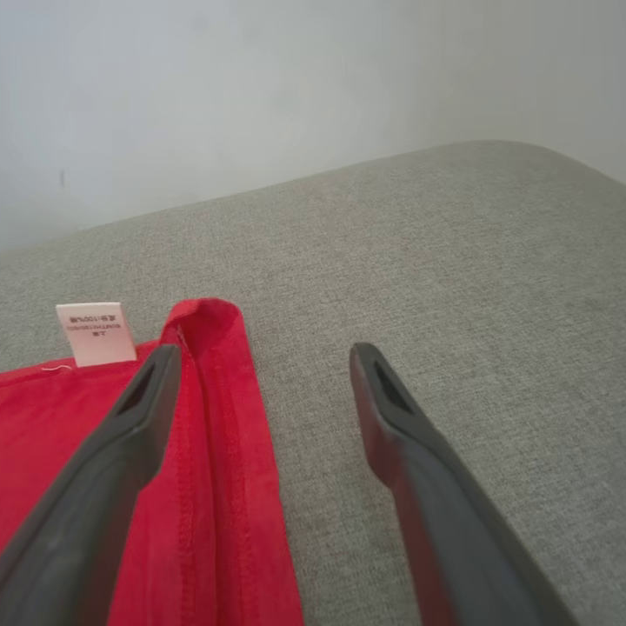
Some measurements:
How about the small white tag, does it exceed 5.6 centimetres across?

No.

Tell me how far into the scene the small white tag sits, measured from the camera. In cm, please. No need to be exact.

It's roughly 17 centimetres from the lens.

